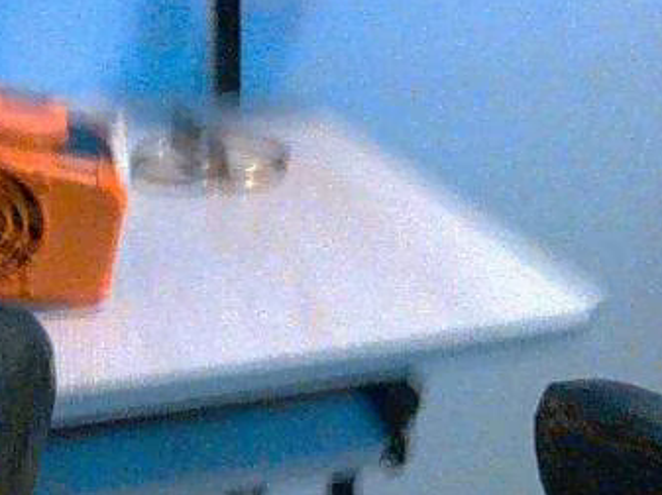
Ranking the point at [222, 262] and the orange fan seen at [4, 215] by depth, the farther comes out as the point at [222, 262].
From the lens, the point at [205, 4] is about 25.4 inches away.
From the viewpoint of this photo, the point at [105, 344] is 11.0 inches away.
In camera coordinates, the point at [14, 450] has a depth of 3.0 inches.
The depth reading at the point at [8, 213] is 11.3 inches.
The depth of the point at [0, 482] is 2.8 inches.
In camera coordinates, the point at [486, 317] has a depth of 12.2 inches.
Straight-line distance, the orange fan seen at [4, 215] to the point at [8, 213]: 0.1 inches.
